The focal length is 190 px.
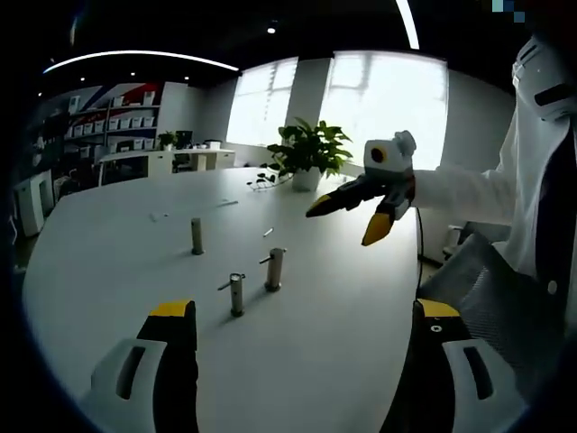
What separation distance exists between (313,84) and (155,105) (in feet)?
12.961

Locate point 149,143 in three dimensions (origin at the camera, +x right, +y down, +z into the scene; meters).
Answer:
(-3.676, -1.856, 3.266)

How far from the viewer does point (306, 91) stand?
2502 millimetres

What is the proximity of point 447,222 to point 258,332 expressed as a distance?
8.051 ft

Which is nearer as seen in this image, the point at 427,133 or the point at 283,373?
the point at 283,373

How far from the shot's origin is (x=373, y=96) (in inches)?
79.25

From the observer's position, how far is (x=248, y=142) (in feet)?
11.562

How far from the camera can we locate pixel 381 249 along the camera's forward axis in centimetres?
47.2

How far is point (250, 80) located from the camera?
3208 millimetres

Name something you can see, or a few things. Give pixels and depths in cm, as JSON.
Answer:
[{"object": "potted plant", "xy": [306, 153], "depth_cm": 84.7}]

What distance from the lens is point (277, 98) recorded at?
293.3 centimetres

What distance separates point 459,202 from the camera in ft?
0.795

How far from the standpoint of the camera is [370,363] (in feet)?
0.566

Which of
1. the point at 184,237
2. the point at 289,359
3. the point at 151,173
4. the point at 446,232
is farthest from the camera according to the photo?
the point at 151,173

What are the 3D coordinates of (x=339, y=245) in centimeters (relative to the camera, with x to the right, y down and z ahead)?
(9.4, 6.2, 45.5)

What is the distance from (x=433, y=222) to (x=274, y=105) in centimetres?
315.9

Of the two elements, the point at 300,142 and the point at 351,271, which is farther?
the point at 300,142

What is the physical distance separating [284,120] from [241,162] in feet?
4.307
